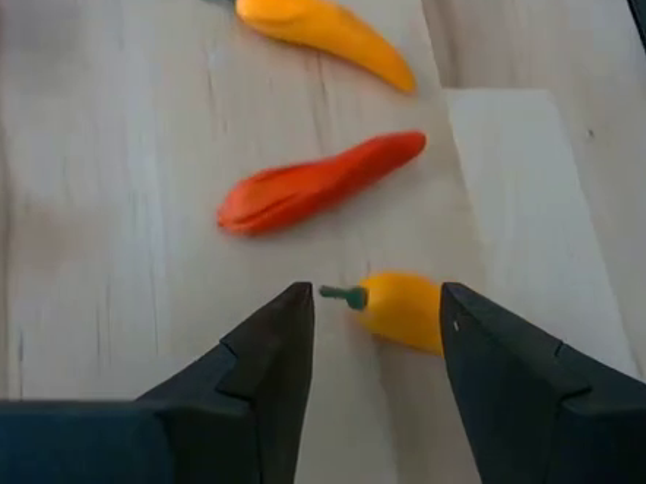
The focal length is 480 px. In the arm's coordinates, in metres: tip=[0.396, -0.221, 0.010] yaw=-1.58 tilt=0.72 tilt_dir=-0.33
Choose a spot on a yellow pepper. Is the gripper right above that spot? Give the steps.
Yellow pepper: at (398, 309)
Where the gripper would land: (370, 312)
Offset right in the picture ≈ 0.007 m
Offset up in the picture ≈ 0.001 m
Picture right, in the arm's axes = (cos(yaw), sin(yaw)) = (cos(-1.58), sin(-1.58)) = (-0.009, -1.000)
Picture up, in the arm's axes = (-sin(yaw), cos(yaw)) = (1.000, -0.009)
Move = offset right × picture right + offset up × picture up = 0.007 × (-0.009, -1.000) + 0.001 × (1.000, -0.009) = (0.001, -0.007) m
Goal = tip + move = (0.396, -0.221) + (0.001, -0.007) = (0.397, -0.228) m
Length of the move = √(0.001² + (-0.007)²) = 0.007 m
Lined up (within 0.02 m)? 0.007 < 0.02, so yes
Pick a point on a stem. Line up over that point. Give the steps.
Stem: at (358, 299)
Where the gripper would land: (370, 312)
Offset right in the picture ≈ -0.003 m
Offset up in the picture ≈ 0.004 m
Picture right, in the arm's axes = (cos(yaw), sin(yaw)) = (cos(-1.58), sin(-1.58)) = (-0.009, -1.000)
Picture up, in the arm's axes = (-sin(yaw), cos(yaw)) = (1.000, -0.009)
Move = offset right × picture right + offset up × picture up = -0.003 × (-0.009, -1.000) + 0.004 × (1.000, -0.009) = (0.004, 0.003) m
Goal = tip + move = (0.396, -0.221) + (0.004, 0.003) = (0.400, -0.218) m
Length of the move = √(0.004² + 0.003²) = 0.005 m
Lined up before the move (within 0.02 m)? 0.005 < 0.02, so yes
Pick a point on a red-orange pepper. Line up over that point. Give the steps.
Red-orange pepper: at (319, 183)
Where the gripper would land: (370, 312)
Offset right in the picture ≈ -0.014 m
Offset up in the picture ≈ 0.032 m
Picture right, in the arm's axes = (cos(yaw), sin(yaw)) = (cos(-1.58), sin(-1.58)) = (-0.009, -1.000)
Picture up, in the arm's axes = (-sin(yaw), cos(yaw)) = (1.000, -0.009)
Move = offset right × picture right + offset up × picture up = -0.014 × (-0.009, -1.000) + 0.032 × (1.000, -0.009) = (0.032, 0.014) m
Goal = tip + move = (0.396, -0.221) + (0.032, 0.014) = (0.428, -0.207) m
Length of the move = √(0.032² + 0.014²) = 0.035 m
Lined up before the move (within 0.02 m)? 0.035 ≥ 0.02, so no
